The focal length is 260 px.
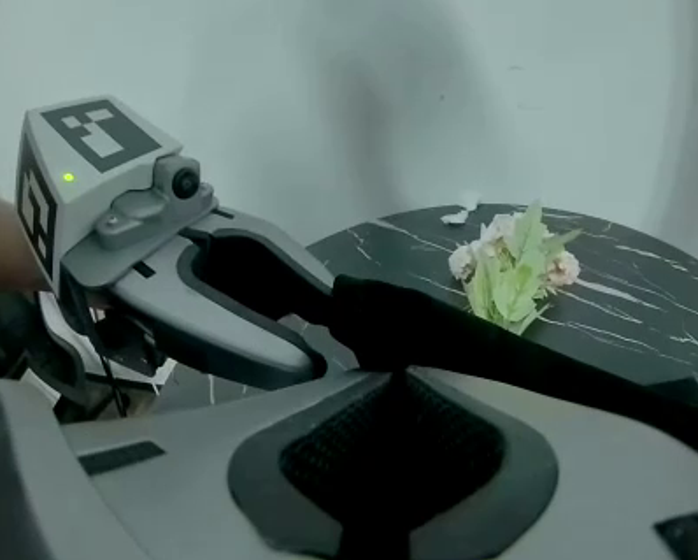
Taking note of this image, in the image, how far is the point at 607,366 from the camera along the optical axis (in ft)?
0.589

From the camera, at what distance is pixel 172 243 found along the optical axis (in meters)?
0.130

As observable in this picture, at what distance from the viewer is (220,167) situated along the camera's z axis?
51.2 cm

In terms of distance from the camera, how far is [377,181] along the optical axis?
0.515 metres

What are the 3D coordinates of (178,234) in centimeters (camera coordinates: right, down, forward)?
(-9.4, -2.2, 13.7)

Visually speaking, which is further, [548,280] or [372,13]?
[372,13]

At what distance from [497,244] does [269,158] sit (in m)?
0.455

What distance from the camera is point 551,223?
1.285 ft

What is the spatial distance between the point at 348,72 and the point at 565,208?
0.576 meters

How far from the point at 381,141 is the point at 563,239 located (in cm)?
37.8

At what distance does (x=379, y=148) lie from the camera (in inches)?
18.78

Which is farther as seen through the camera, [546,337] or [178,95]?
[178,95]

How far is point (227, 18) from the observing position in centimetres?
33.7

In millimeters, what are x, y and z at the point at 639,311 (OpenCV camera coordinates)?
(337, 53, 204)

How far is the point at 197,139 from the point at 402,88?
1.389 feet

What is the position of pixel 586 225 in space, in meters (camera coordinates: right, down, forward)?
(0.436, -0.089, 0.363)

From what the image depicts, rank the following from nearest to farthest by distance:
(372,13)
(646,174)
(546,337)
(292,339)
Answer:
(292,339), (546,337), (372,13), (646,174)

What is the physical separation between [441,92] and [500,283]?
0.394 metres

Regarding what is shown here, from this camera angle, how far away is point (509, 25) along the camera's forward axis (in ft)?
0.977

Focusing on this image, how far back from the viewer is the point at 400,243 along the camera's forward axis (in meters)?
0.448

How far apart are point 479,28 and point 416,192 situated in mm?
352

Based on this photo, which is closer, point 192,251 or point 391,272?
point 192,251

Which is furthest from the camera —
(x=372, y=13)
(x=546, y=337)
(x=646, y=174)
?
(x=646, y=174)
